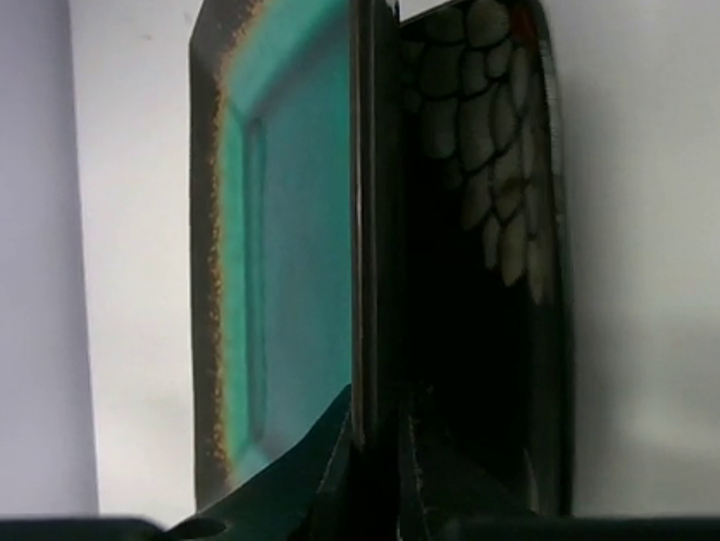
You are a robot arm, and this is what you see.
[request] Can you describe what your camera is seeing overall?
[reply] Two dishes, one teal with a brownish speckled rim and one dark with a pale scale-like pattern, are seen side by side against a whitish surface. A dark upright piece runs between them, and dark gripper parts show at the bottom of the view.
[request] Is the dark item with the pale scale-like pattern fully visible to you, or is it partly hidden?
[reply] It is partly hidden, with dark shadow and a dark upright piece in front covering some of it.
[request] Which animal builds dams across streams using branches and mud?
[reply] Beavers build dams across streams using branches and mud.
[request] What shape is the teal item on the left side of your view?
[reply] It looks rectangular, with angled, cut-off corners.
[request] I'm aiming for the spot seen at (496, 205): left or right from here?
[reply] Right
